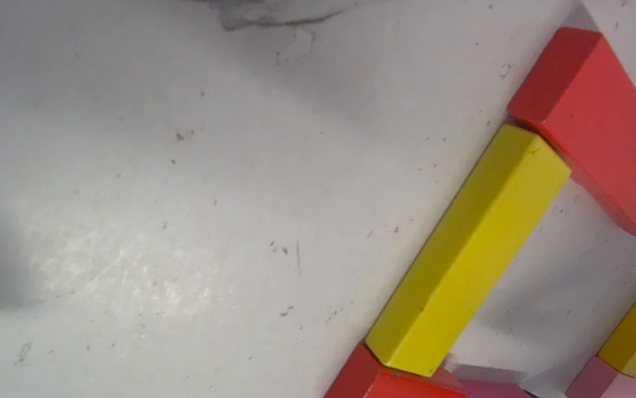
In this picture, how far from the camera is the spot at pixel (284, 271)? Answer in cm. Close to 14.8 cm.
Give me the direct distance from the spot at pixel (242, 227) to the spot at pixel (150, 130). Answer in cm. My estimate is 3.8 cm.
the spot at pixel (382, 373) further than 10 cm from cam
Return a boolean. true
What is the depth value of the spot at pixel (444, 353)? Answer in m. Depth: 0.184 m.
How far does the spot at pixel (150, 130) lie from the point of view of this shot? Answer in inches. I'd say 4.3 in.
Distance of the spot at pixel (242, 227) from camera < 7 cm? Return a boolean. false
